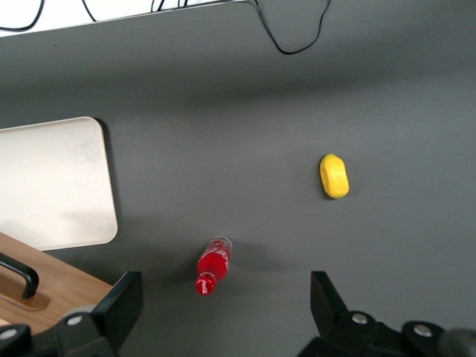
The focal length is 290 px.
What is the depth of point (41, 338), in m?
0.099
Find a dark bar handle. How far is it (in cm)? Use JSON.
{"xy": [7, 262], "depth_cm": 34.6}
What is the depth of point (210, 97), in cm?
58.4
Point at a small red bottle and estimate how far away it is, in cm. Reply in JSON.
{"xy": [213, 262], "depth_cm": 46.6}
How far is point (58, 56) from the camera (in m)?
0.594
